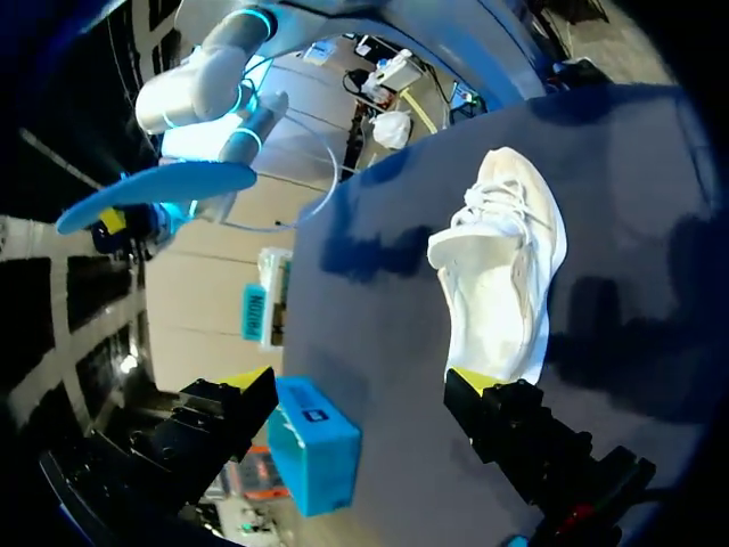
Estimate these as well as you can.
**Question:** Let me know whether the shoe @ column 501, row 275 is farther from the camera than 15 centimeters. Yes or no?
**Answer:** Yes

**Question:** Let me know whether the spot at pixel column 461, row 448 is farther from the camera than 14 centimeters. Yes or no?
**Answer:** Yes

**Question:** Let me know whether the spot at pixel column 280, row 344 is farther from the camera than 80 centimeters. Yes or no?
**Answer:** Yes

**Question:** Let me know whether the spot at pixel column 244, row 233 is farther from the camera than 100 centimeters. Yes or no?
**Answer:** Yes

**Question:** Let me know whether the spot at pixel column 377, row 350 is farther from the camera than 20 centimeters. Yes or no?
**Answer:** Yes

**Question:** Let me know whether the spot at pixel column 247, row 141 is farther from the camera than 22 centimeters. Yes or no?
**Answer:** Yes

